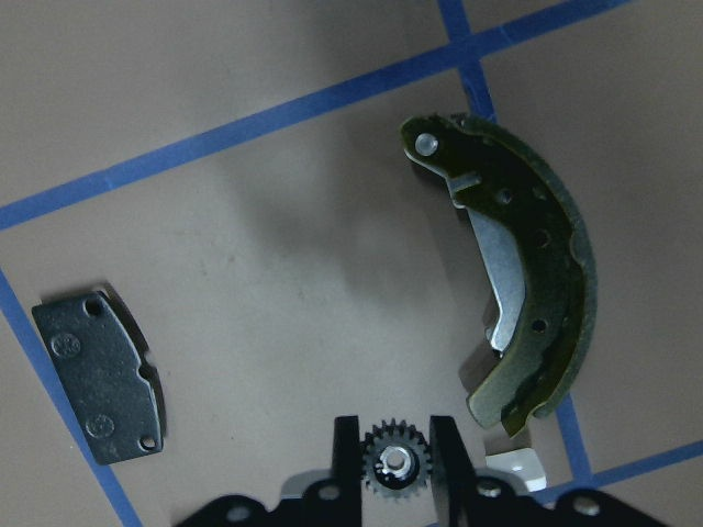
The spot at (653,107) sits 23.0 centimetres from the camera.
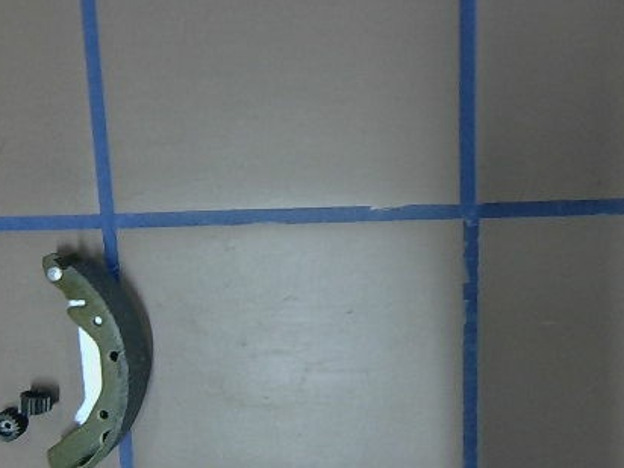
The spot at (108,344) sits 47.3 centimetres from the camera.
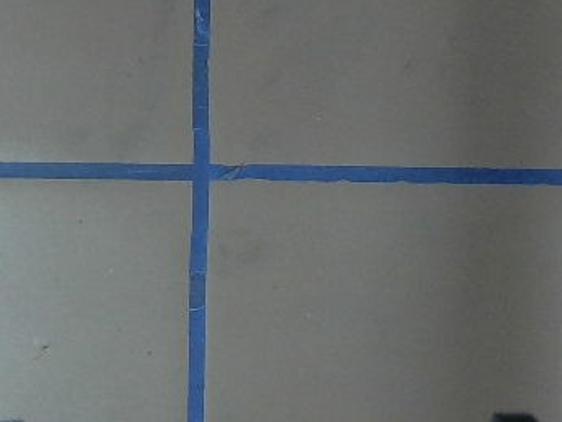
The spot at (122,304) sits 46.7 centimetres from the camera.
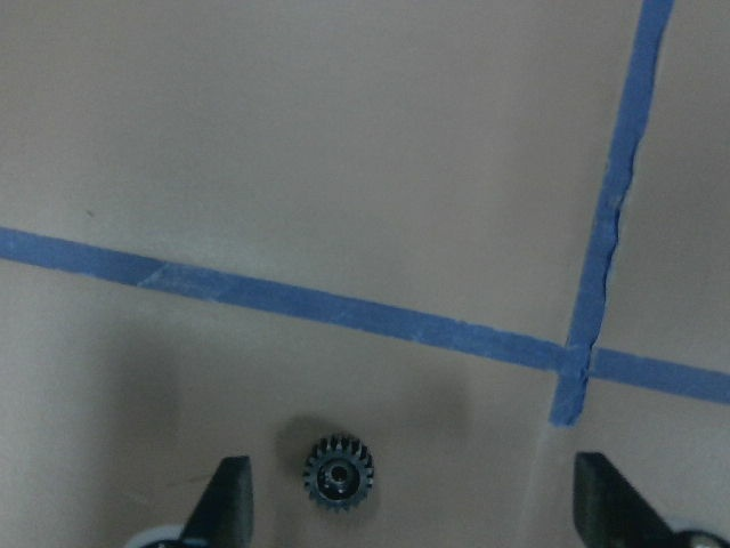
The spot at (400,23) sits 17.0 centimetres from the camera.
